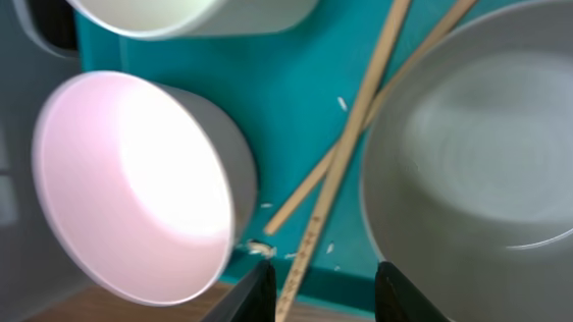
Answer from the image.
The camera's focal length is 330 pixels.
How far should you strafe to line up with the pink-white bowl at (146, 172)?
Left 11 cm
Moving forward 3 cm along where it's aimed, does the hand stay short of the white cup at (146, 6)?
Yep
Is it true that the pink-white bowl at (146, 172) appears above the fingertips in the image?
Yep
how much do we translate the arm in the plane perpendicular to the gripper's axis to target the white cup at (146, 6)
Left 6 cm, then up 7 cm
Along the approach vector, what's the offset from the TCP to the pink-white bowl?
11 cm
